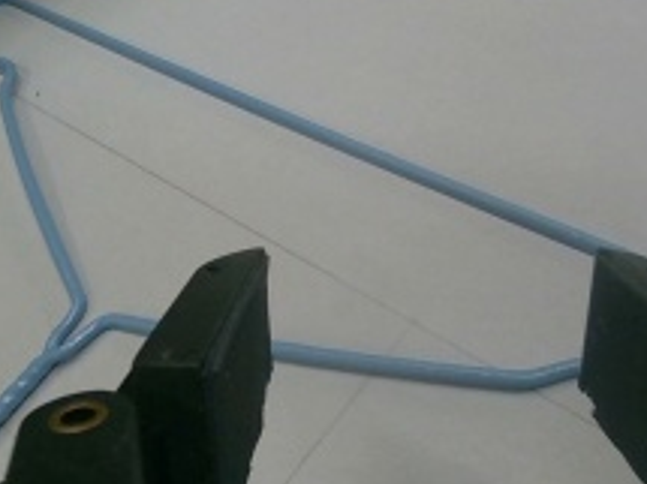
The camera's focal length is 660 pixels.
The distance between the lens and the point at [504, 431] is 16 cm.
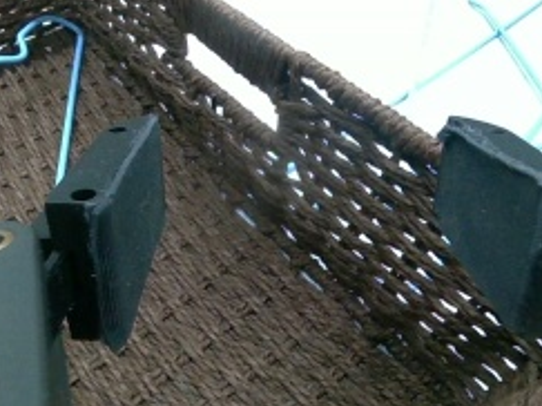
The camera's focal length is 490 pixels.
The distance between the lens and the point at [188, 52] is 27 cm.
